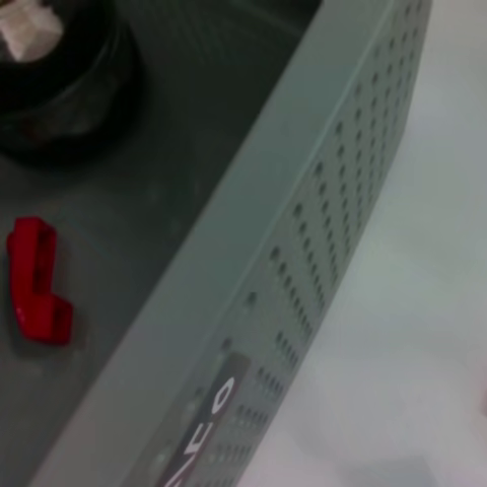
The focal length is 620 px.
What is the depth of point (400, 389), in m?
0.228
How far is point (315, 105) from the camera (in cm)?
8.9
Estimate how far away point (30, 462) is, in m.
0.225
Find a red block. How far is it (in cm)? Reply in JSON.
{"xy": [36, 279], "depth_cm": 23.2}
